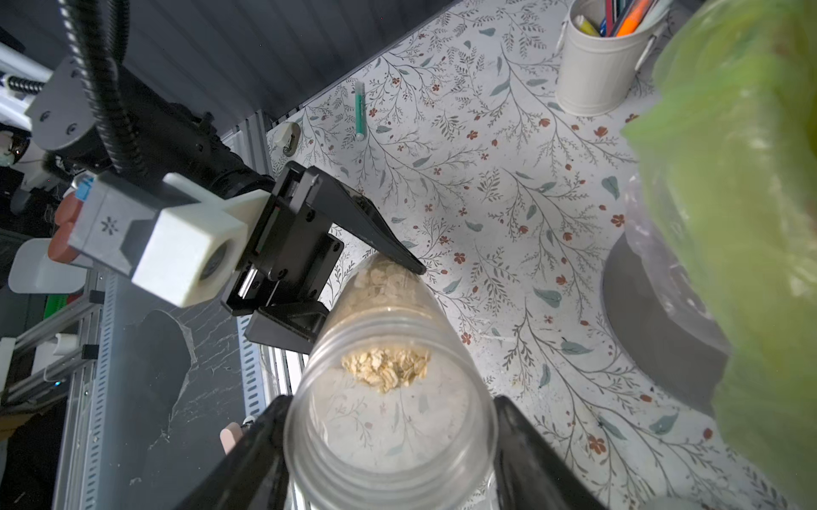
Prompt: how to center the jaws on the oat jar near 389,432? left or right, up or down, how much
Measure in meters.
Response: left: 0.003 meters, down: 0.006 meters

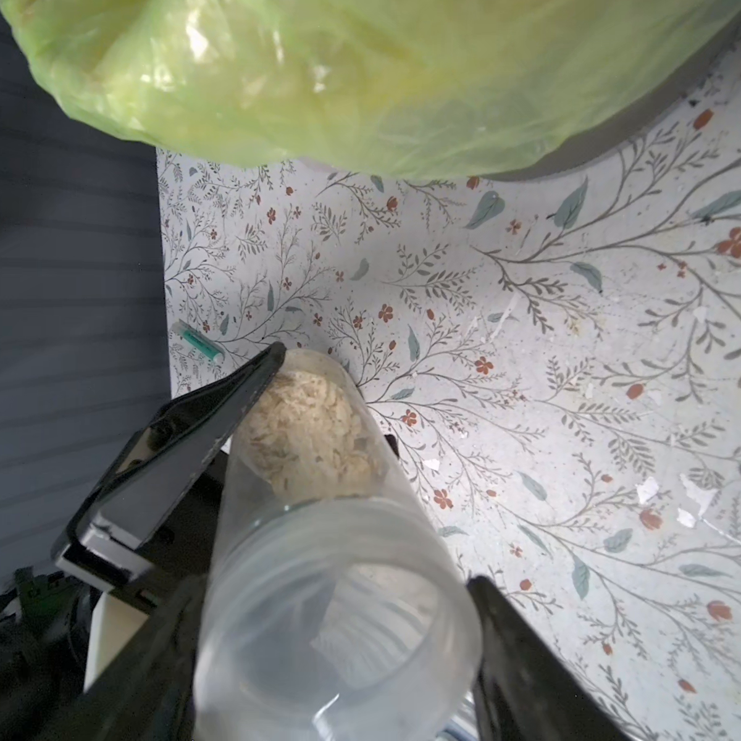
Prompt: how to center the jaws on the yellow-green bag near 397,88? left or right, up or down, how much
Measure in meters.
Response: right: 0.012 meters, up: 0.097 meters

